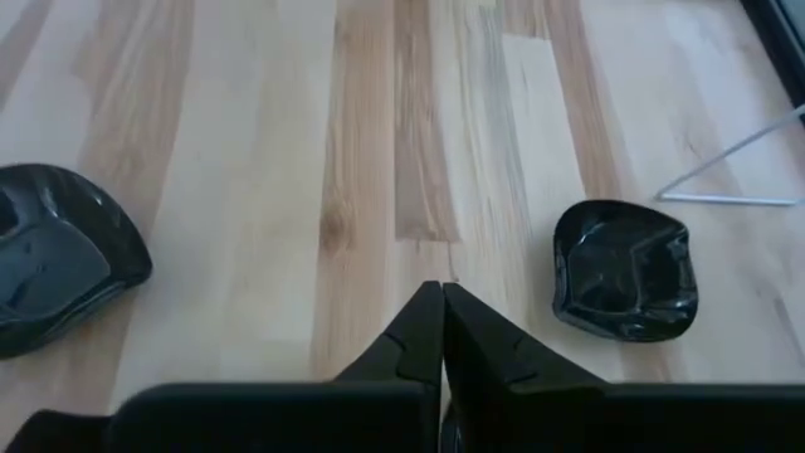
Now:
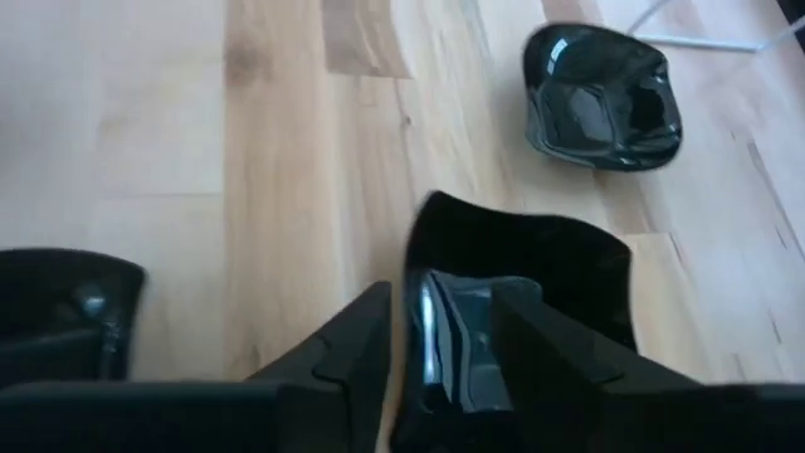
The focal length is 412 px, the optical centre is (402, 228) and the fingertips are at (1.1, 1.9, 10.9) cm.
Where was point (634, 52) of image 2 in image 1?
[657, 224]
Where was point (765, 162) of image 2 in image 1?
[793, 323]
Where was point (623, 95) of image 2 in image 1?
[643, 261]
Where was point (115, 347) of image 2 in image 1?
out of view
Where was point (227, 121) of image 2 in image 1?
[317, 280]
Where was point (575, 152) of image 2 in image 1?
[595, 316]
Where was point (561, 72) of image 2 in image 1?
[588, 241]
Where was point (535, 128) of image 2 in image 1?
[560, 297]
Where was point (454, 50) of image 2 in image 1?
[499, 215]
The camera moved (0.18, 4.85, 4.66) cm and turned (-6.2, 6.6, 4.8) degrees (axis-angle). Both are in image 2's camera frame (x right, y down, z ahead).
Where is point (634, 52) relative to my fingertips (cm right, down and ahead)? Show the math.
Match in image 1: (657, 224)
Lens distortion: small
Corrected for the turn = (657, 224) rotated by (6.2, -6.6, -4.8) degrees = (595, 162)
Parallax in y = 162 - 52 = 110 px
Pixels from centre = 162 - 228 = -66 px
Depth = (focal length × move down - pixels from centre × move ahead) / parallax = (412 × 4.85 - (-66) × 4.66) / 110 = (1998.2 - (-307.56)) / 110 = 2305.76 / 110 = 21.0 cm
Right of the camera ≈ 12.0 cm
Down from the camera ≈ -9.1 cm
From the fingertips = (right, down, depth) - fingertips = (12.0, -9.1, 21.0) - (1.1, 1.9, 10.9) = (10.9, -11.0, 10.1) cm
Is that point where the fingertips would close? no
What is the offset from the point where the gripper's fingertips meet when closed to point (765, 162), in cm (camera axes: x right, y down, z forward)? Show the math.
Match in image 1: (793, 323)
Lens distortion: small
Corrected for the turn = (793, 323) rotated by (6.2, -6.6, -4.8) degrees = (711, 243)
Parallax in y = 243 - 162 = 81 px
Pixels from centre = 243 - 228 = 15 px
Depth = (focal length × move down - pixels from centre × move ahead) / parallax = (412 × 4.85 - 15 × 4.66) / 81 = (1998.2 - 69.9) / 81 = 1928.3 / 81 = 23.8 cm
Right of the camera ≈ 21.3 cm
Down from the camera ≈ -3.8 cm
From the fingertips = (right, down, depth) - fingertips = (21.3, -3.8, 23.8) - (1.1, 1.9, 10.9) = (20.2, -5.7, 12.9) cm
Is that point where the fingertips would close? no
